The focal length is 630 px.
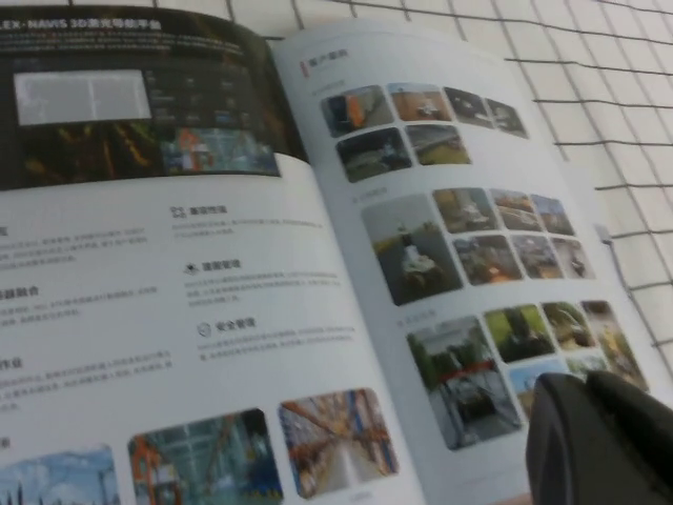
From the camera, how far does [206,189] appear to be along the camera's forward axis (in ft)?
1.069

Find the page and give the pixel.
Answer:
(473, 264)

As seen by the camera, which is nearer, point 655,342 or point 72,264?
point 72,264

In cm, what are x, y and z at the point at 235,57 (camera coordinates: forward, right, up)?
(37.1, -5.7, 11.9)

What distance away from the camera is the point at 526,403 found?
1.091ft

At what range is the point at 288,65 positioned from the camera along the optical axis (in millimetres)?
397

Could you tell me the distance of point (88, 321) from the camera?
274 mm

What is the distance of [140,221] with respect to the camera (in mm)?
304

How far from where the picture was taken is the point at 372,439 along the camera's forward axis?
0.986ft

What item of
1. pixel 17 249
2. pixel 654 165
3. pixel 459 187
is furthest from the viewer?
pixel 654 165

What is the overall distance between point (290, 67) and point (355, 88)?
43mm

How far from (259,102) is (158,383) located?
0.570 ft

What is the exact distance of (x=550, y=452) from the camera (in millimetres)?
101

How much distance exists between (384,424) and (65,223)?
0.175 meters

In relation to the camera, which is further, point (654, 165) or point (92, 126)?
point (654, 165)

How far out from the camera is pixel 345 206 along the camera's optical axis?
35.9 cm

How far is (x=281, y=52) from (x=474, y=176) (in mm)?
145

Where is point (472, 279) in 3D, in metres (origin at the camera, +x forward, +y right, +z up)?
(0.357, 0.079, -0.010)
